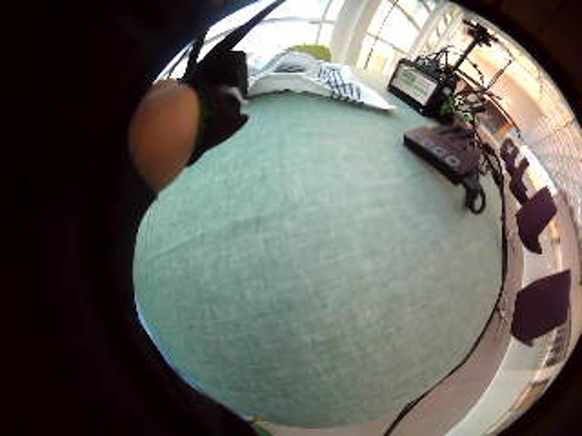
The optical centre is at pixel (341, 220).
- Euclidean distance the spot at [270, 168] to the spot at [255, 149]: 3.3 cm
- deeper object, the spot at [260, 109] vs the spot at [315, 193]: the spot at [260, 109]
- depth reading for the spot at [270, 168]: 12.5 cm
- camera-to-spot at [381, 182] distance: 12.6 cm
- camera depth of the spot at [264, 180]: 12.0 cm
